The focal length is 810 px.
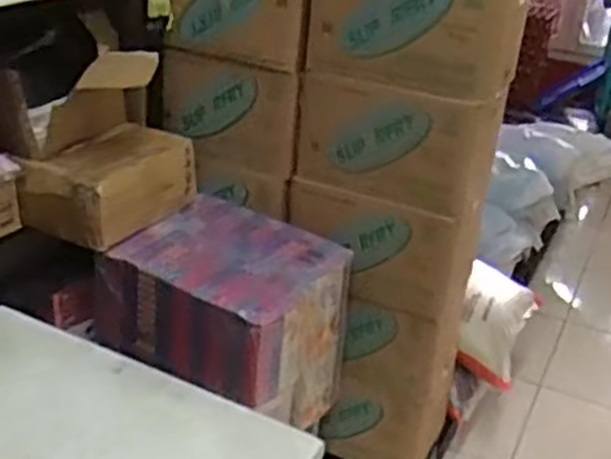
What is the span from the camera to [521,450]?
7.611 ft

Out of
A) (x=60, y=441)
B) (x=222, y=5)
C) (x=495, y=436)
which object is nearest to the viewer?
(x=60, y=441)

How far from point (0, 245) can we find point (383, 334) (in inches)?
32.10

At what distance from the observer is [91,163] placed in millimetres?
1645

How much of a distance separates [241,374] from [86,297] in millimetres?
439

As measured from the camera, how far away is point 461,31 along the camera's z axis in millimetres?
1500

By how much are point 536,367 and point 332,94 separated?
1.433 meters

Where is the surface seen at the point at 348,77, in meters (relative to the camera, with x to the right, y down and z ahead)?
(0.088, -0.309, 1.652)

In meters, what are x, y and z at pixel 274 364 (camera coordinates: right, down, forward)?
(-0.055, 0.239, 1.437)

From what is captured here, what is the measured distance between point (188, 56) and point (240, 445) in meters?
0.967

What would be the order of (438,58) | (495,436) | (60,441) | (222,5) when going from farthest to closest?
(495,436) → (222,5) → (438,58) → (60,441)

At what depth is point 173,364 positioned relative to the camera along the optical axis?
5.021 ft

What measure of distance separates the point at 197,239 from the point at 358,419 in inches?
23.13

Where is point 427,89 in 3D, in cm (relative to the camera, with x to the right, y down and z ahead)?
(23.8, -27.2, 157.0)

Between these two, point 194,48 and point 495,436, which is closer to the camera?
point 194,48

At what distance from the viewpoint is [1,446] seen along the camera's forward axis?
41.04 inches

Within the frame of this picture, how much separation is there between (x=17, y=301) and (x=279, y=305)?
1.905ft

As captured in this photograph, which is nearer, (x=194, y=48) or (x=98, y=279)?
(x=98, y=279)

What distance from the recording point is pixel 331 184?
5.697 feet

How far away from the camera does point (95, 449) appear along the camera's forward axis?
104.8 centimetres

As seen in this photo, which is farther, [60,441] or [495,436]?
[495,436]

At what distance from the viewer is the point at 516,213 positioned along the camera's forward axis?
2820 mm

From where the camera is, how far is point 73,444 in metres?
1.050
